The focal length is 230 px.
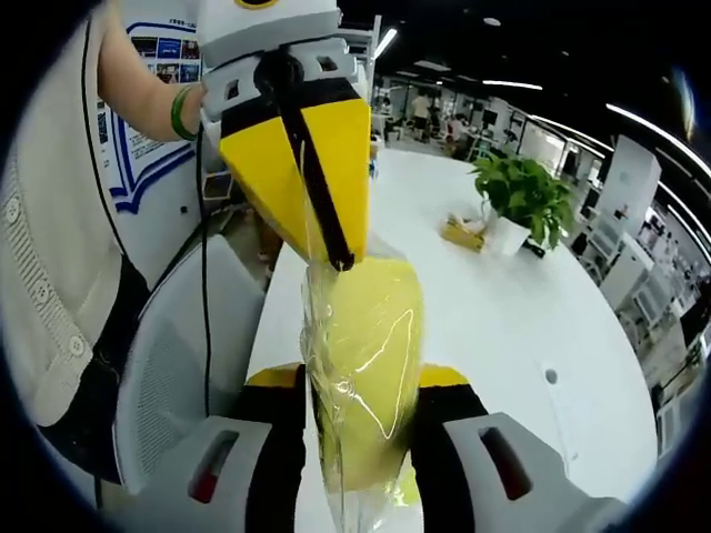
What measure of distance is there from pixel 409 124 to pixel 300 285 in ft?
19.41

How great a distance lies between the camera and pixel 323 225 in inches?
2.43

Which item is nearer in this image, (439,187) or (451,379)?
(451,379)

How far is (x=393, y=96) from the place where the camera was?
4694 mm

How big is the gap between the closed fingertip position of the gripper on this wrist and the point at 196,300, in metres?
0.32

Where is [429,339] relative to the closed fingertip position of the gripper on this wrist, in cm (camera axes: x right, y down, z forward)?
(12.5, 9.0, 28.5)

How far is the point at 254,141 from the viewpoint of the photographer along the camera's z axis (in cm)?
5.9

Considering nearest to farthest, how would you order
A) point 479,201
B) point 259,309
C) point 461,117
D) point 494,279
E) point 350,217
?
point 350,217 < point 259,309 < point 494,279 < point 479,201 < point 461,117

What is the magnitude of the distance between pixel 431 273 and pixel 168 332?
1.826 ft

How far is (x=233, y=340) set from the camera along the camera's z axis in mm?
358

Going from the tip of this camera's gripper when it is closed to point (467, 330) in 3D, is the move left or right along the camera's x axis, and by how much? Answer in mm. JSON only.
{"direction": "right", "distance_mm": 216}

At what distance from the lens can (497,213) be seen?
0.59 m

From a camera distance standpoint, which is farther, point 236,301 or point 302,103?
point 236,301

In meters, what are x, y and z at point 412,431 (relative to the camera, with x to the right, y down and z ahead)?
(0.021, 0.063, 0.069)

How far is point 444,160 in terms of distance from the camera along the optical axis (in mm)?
1590

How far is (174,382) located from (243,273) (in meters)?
0.24

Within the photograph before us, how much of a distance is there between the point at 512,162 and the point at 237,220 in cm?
219.7

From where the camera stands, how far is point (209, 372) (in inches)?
11.59

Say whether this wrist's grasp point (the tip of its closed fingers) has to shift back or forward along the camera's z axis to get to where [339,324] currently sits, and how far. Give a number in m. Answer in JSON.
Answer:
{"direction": "back", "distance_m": 0.065}

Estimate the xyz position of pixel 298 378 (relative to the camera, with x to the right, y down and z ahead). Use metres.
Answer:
(-0.024, 0.047, 0.085)

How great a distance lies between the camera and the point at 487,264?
0.61m

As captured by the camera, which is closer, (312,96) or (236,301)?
(312,96)

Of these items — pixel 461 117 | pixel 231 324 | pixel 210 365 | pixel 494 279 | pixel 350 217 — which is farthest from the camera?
pixel 461 117

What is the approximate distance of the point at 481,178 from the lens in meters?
0.64

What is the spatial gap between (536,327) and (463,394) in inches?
21.76

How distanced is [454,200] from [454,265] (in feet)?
1.61

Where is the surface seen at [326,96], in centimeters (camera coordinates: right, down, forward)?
(-1.1, -5.7, 6.6)
